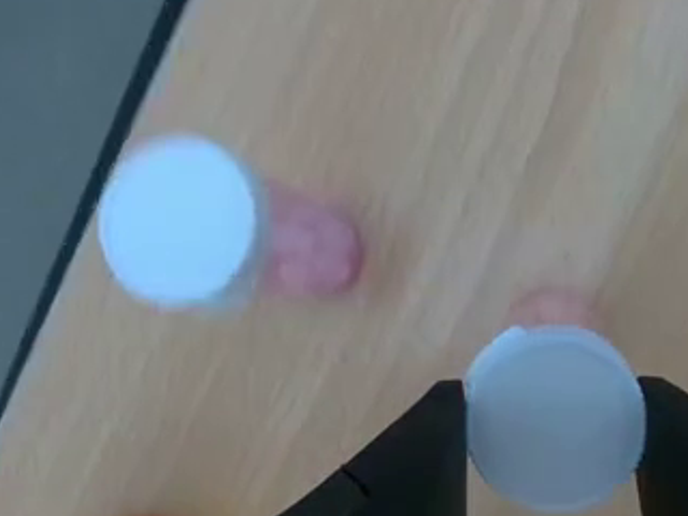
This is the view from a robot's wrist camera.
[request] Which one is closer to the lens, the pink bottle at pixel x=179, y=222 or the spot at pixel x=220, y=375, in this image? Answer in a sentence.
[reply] Looking at the pink bottle at pixel x=179, y=222 and the spot at pixel x=220, y=375, the camera sits closer to the pink bottle at pixel x=179, y=222.
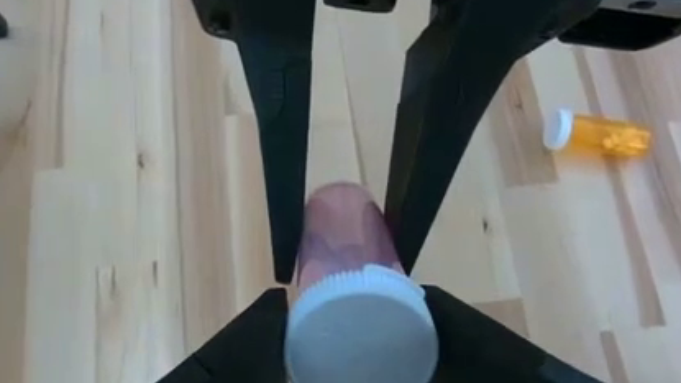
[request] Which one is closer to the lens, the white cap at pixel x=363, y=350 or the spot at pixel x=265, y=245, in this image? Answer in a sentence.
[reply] Looking at the white cap at pixel x=363, y=350 and the spot at pixel x=265, y=245, the camera sits closer to the white cap at pixel x=363, y=350.
